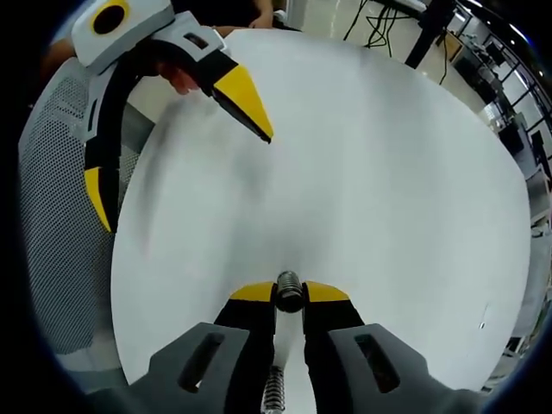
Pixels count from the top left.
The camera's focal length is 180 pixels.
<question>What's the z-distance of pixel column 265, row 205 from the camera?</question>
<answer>15.0 cm</answer>
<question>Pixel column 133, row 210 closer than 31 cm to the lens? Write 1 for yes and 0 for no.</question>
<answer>1</answer>
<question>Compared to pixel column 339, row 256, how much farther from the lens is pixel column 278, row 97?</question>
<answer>4.0 cm</answer>
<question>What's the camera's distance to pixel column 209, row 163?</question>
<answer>15.9 cm</answer>
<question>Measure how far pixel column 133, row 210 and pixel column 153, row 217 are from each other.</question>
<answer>3.5 cm</answer>
